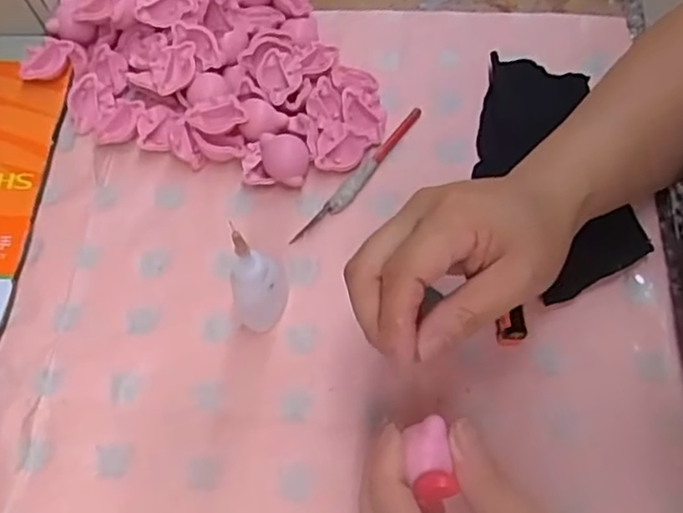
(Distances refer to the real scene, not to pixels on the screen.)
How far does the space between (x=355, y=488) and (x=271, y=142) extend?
20.3 cm

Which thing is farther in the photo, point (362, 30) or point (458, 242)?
point (362, 30)

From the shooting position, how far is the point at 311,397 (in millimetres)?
358

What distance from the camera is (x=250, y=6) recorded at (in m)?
0.46

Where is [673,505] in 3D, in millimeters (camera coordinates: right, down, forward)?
(162, 122, 333)

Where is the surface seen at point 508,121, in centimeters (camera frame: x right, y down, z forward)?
(10.7, -8.7, 42.7)

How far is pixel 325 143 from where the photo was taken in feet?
1.34

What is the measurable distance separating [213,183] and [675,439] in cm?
29.4

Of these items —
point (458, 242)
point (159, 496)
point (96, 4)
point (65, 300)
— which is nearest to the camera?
point (458, 242)

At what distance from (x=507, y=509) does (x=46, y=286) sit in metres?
0.28

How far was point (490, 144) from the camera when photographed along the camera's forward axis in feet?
1.38

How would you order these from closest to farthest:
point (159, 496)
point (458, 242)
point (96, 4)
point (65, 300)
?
point (458, 242), point (159, 496), point (65, 300), point (96, 4)

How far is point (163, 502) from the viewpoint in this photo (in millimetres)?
340

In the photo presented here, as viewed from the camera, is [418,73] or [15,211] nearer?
[15,211]

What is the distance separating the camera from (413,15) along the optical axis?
465 mm

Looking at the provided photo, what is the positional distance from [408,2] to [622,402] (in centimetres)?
30.1

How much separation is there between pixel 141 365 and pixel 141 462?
0.172 ft

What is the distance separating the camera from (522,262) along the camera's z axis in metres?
0.28

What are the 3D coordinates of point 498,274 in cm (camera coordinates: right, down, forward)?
(6.6, 0.7, 28.1)

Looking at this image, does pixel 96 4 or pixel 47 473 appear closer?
pixel 47 473

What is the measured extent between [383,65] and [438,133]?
64mm

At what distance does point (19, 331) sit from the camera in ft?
1.26

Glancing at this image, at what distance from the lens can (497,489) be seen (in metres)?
0.26
